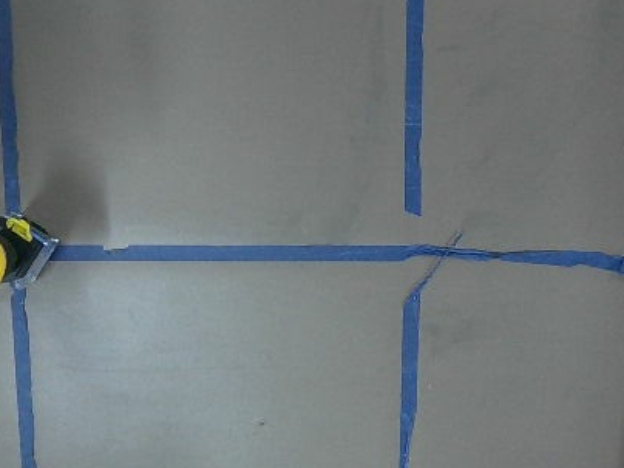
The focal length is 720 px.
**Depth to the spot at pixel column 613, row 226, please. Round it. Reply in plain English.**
The distance between the lens and the spot at pixel column 613, row 226 is 42 centimeters.

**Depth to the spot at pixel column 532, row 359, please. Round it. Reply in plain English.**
The distance between the lens and the spot at pixel column 532, row 359 is 43 centimeters.

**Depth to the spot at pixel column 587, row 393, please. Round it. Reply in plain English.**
The distance between the lens and the spot at pixel column 587, row 393 is 43 centimeters.

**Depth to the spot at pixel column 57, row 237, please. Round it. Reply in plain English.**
The distance between the lens and the spot at pixel column 57, row 237 is 44 centimeters.

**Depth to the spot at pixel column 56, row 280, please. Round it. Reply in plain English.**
The distance between the lens and the spot at pixel column 56, row 280 is 44 centimeters.

